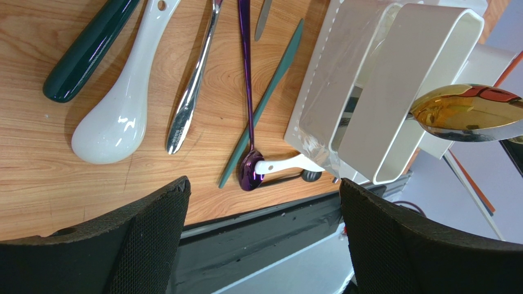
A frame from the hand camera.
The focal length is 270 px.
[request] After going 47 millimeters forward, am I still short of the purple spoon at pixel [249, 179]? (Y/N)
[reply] Y.
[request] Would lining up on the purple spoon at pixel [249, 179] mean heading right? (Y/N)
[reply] N.
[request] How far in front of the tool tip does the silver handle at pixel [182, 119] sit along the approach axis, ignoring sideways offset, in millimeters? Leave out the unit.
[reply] 79
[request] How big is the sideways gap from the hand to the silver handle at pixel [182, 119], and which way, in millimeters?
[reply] 69 to the left
